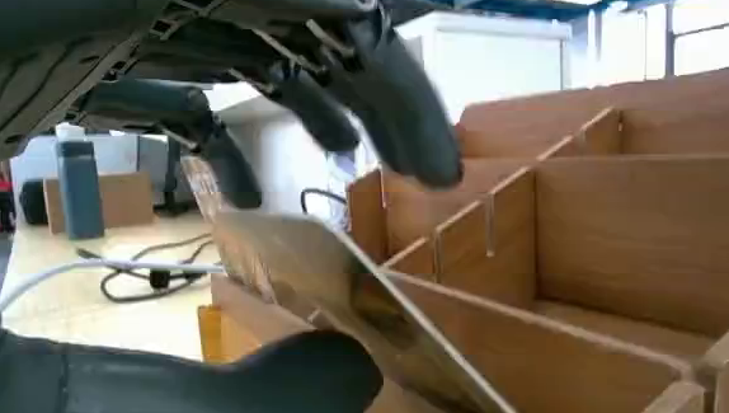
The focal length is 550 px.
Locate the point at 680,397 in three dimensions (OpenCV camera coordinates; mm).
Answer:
(46, 28, 79)

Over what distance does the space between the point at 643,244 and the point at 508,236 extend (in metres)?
0.041

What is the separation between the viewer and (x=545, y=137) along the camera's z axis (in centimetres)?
24.7

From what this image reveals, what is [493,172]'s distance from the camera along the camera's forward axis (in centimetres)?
21.1

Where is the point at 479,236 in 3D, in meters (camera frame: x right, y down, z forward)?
(0.037, 0.010, 0.181)

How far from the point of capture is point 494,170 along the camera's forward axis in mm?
209

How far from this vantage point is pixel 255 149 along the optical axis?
135.2 centimetres

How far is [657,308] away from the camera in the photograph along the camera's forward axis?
16.2cm

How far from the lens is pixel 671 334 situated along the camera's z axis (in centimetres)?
15.6

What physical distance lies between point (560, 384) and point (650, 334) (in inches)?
2.77

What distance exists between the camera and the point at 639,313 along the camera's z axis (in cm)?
16.6

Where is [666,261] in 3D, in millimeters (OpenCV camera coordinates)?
(86, 16, 158)

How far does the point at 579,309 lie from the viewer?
0.182 m

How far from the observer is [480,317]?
4.68 inches
